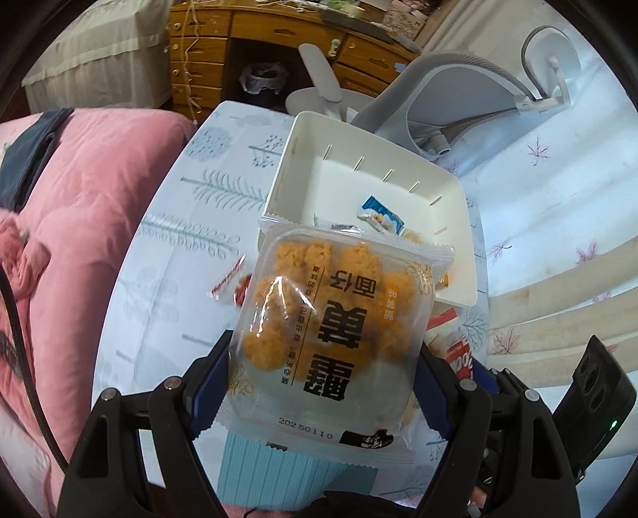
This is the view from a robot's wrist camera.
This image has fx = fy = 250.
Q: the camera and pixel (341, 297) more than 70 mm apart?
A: yes
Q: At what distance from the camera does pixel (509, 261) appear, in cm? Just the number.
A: 40.5
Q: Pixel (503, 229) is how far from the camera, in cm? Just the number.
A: 44.2
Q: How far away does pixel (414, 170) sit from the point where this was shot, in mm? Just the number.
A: 388
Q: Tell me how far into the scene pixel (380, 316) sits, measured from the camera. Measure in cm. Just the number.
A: 9.3
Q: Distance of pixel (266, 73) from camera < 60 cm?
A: no
